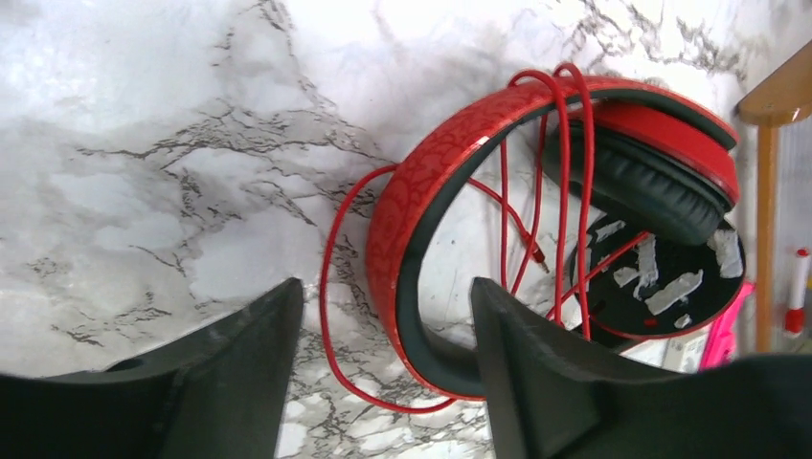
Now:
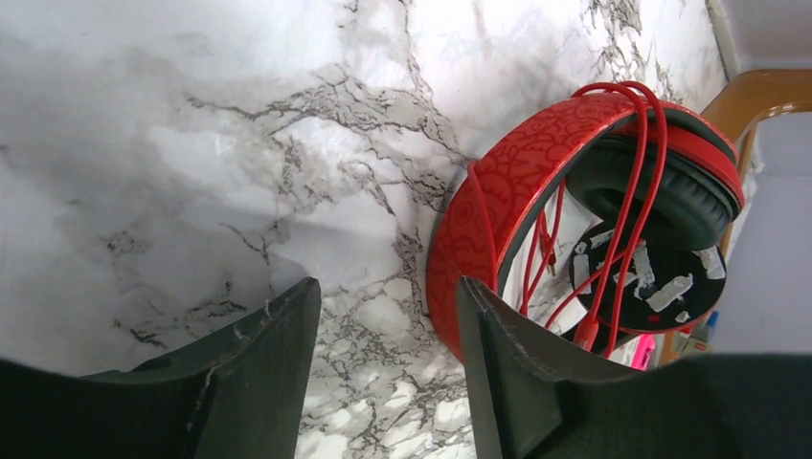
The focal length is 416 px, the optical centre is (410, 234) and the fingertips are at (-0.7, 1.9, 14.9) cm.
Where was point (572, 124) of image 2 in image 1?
[475, 123]
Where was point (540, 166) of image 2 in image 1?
[433, 171]
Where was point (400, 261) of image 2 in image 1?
[332, 267]
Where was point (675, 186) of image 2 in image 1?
[628, 176]
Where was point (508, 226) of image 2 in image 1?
[402, 233]
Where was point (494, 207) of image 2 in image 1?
[395, 214]
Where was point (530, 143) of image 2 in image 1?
[434, 147]
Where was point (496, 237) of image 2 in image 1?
[393, 244]
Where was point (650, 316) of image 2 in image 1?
[646, 320]
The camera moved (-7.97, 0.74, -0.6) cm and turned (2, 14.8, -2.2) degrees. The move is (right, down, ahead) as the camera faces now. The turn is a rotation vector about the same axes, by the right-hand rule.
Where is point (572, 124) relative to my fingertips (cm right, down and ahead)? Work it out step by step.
Match in image 1: (475, 123)
Lens distortion: small
With the camera's turn undone = (475, 123) rotated by (-2, -14.8, 2.2) degrees = (371, 140)
Shift in x = 371 - 572 = -201 px
Pixels from centre = 371 - 410 = -39 px
Depth = (focal length * move right - pixels from centre * move ahead) / shift = (416 * (-7.97) - (-39) * (-0.6)) / (-201) = (-3315.52 - 23.4) / (-201) = -3338.92 / (-201) = 16.6 cm
Right of the camera = (x - centre x) * depth / focal length = (572 - 410) * 16.6 / 416 = 6.5 cm
Down from the camera = (y - centre y) * depth / focal length = (124 - 234) * 16.6 / 416 = -4.4 cm
Offset = (right, down, depth) - fingertips = (6.5, -4.4, 16.6) - (-0.7, 1.9, 14.9) = (7.2, -6.3, 1.7) cm
Is that point where the fingertips would close? no
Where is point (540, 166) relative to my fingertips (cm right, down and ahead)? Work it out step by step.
Match in image 1: (433, 171)
Lens distortion: small
With the camera's turn undone = (433, 171) rotated by (-2, -14.8, 2.2) degrees = (327, 184)
Shift in x = 327 - 540 = -213 px
Pixels from centre = 327 - 410 = -83 px
Depth = (focal length * move right - pixels from centre * move ahead) / shift = (416 * (-7.97) - (-83) * (-0.6)) / (-213) = (-3315.52 - 49.8) / (-213) = -3365.32 / (-213) = 15.8 cm
Right of the camera = (x - centre x) * depth / focal length = (540 - 410) * 15.8 / 416 = 4.9 cm
Down from the camera = (y - centre y) * depth / focal length = (166 - 234) * 15.8 / 416 = -2.6 cm
Offset = (right, down, depth) - fingertips = (4.9, -2.6, 15.8) - (-0.7, 1.9, 14.9) = (5.6, -4.5, 0.9) cm
Is that point where the fingertips would close? no
